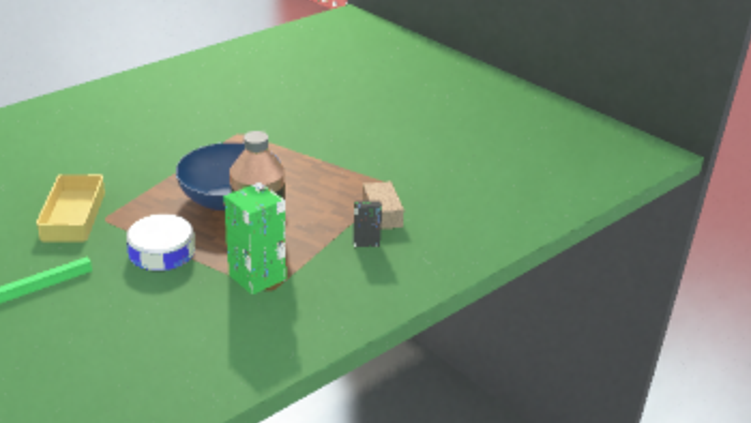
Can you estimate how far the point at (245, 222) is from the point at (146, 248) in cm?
15cm
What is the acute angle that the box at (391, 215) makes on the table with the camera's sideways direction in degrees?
77 deg
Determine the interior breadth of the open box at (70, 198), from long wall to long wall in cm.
6cm
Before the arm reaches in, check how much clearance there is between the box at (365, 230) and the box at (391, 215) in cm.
2cm
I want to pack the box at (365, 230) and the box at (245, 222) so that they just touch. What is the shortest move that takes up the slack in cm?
11cm
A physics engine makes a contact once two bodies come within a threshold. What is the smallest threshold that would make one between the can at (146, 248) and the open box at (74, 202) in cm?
7cm
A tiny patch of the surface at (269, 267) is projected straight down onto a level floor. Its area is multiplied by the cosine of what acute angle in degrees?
90 deg
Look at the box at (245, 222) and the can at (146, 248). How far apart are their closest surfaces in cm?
6cm
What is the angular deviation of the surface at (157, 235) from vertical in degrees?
90 deg
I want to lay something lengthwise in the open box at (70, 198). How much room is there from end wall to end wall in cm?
12cm
